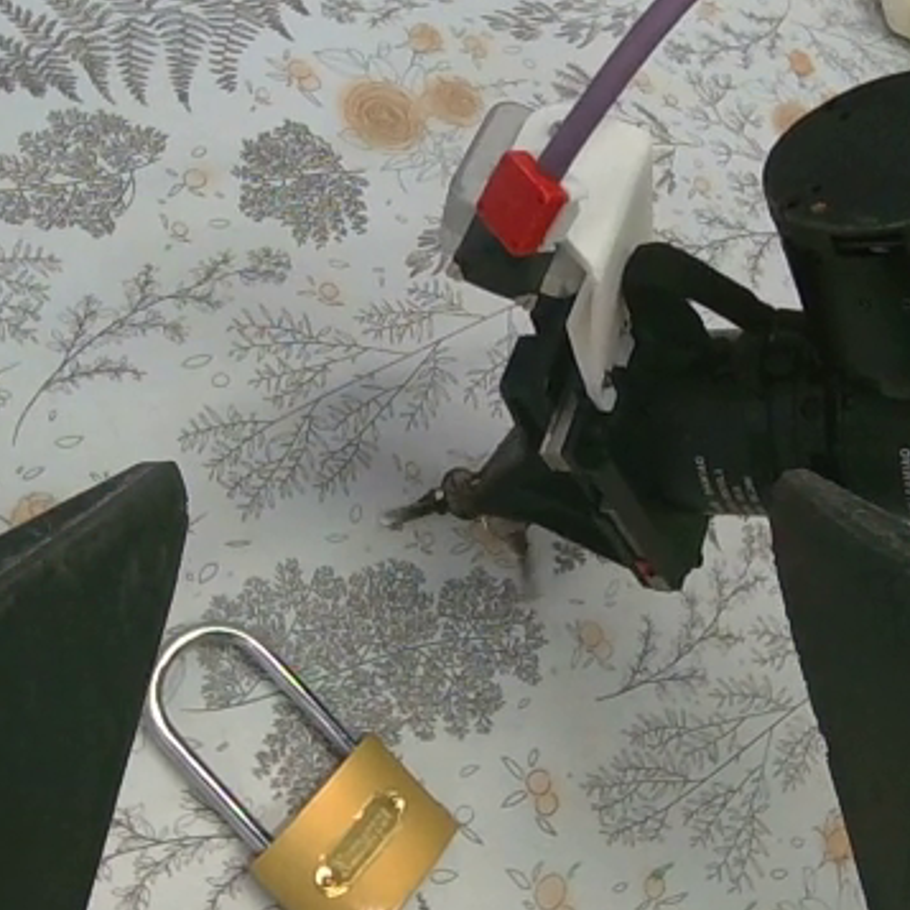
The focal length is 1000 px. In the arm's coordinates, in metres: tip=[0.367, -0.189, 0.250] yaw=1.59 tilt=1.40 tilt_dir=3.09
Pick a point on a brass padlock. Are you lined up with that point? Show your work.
Brass padlock: at (342, 867)
Spot straight below the gripper: (209, 724)
Error right in the picture: about 0.045 m
Error up in the picture: about -0.043 m
Picture right, in the arm's axes = (cos(yaw), sin(yaw)) = (cos(1.59), sin(1.59)) = (-0.019, 1.000)
Picture up, in the arm's axes = (-sin(yaw), cos(yaw)) = (-1.000, -0.019)
Move = error right * picture right + error up * picture up = 0.045 * (-0.019, 1.000) + (-0.043) * (-1.000, -0.019) = (0.042, 0.046) m
Target = tip + move = (0.367, -0.189) + (0.042, 0.046) = (0.409, -0.143) m
Length of the move = sqrt(0.042^2 + 0.046^2) = 0.062 m
Lined up (within 0.02 m)? 0.062 >= 0.02, so no
